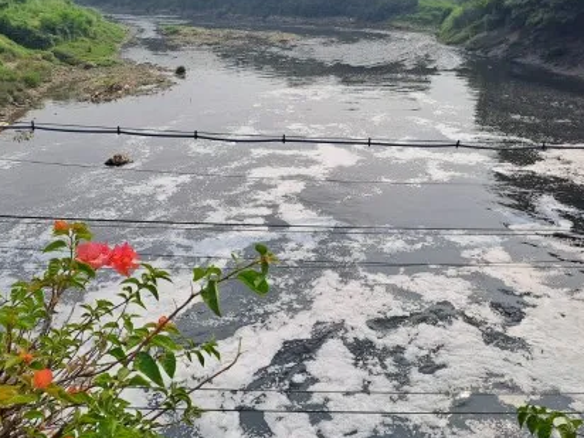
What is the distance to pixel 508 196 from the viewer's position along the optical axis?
18.7 meters

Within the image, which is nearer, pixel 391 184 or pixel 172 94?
pixel 391 184

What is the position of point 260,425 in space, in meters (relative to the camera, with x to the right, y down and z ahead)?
(-0.50, 3.30, 9.64)

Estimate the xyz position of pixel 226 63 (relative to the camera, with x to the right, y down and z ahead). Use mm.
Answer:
(-4926, -11704, 44330)

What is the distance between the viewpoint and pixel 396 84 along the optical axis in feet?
119

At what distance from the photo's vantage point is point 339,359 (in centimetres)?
1100

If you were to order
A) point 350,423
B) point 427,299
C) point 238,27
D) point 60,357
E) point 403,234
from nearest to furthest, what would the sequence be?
point 60,357
point 350,423
point 427,299
point 403,234
point 238,27

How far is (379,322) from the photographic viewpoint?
12.0 metres

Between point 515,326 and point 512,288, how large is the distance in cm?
157

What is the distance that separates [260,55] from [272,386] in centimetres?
4088

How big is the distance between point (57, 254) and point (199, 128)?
490 inches

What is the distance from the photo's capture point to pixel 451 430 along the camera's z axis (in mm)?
9308

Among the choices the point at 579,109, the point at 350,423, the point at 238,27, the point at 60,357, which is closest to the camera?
the point at 60,357

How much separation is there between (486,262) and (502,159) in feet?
31.3

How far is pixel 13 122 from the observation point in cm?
2706

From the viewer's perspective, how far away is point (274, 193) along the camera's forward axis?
61.8ft

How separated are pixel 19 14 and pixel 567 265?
45380 mm

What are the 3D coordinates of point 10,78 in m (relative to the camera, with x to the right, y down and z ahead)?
(-15.11, -7.57, 32.46)

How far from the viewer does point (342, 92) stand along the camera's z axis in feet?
111

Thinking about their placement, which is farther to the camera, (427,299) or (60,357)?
(427,299)

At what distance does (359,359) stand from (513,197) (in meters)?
10.1

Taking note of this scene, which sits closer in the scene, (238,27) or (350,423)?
(350,423)

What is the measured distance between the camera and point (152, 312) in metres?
12.5
